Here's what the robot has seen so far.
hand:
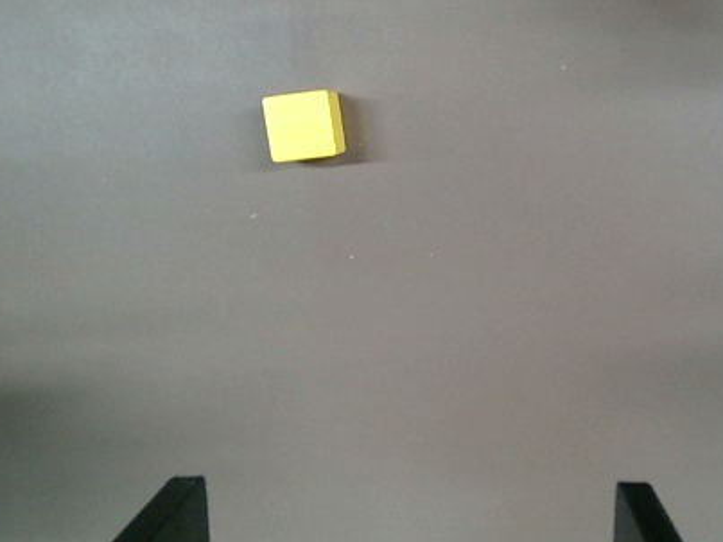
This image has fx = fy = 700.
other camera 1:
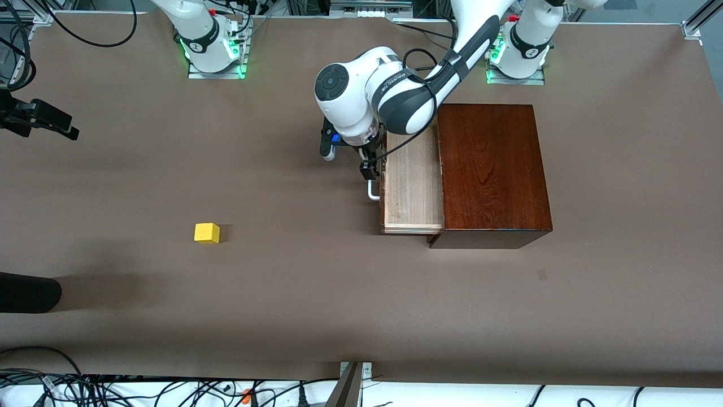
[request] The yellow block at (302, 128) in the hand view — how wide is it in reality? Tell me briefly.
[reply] About 5.8 centimeters.
